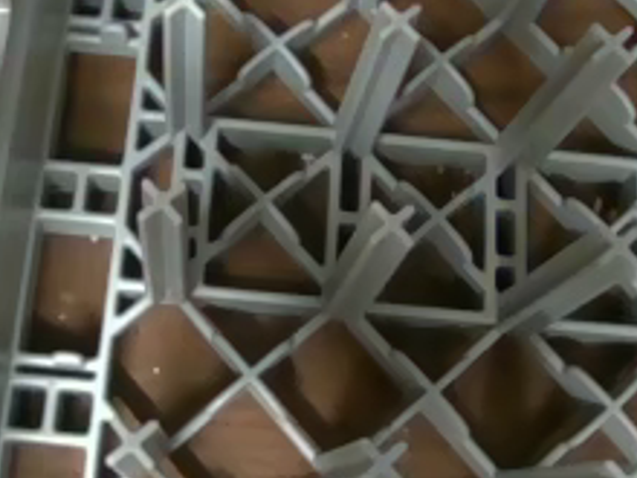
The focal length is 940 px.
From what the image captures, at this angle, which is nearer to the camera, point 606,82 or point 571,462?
point 606,82

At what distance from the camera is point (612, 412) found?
0.941 feet

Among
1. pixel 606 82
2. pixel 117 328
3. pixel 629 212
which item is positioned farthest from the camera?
pixel 629 212

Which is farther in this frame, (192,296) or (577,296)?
(192,296)

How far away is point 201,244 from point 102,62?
7.5 centimetres

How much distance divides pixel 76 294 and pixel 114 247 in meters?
0.019

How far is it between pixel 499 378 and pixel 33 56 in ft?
0.565

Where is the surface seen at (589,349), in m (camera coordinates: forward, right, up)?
(0.300, 0.084, -0.034)

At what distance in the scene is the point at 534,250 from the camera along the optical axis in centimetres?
30.6

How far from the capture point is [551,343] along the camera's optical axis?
300 millimetres

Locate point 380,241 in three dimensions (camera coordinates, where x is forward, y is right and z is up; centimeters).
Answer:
(22.0, 1.4, -0.1)

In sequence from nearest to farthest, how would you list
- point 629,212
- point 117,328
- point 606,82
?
point 606,82 → point 117,328 → point 629,212

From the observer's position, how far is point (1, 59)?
246mm

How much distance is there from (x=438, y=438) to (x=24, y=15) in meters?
0.175

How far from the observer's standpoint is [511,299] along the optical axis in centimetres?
28.7

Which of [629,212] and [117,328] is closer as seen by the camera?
[117,328]

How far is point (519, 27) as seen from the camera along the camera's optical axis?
326 millimetres

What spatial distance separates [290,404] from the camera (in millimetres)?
289

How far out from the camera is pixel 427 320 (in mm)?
291

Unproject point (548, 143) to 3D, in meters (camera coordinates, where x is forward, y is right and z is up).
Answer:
(0.295, 0.070, 0.029)

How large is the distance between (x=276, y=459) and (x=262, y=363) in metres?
0.030

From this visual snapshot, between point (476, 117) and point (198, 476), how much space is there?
5.68 inches

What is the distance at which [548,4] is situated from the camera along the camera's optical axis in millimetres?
338
